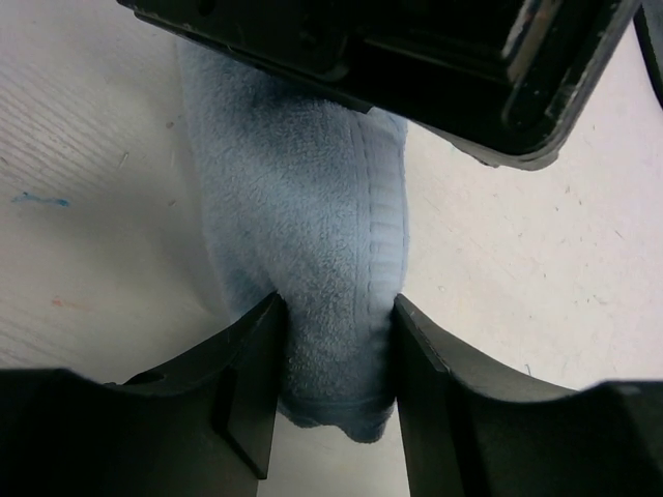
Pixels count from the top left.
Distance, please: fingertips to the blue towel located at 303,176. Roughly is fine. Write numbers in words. five centimetres
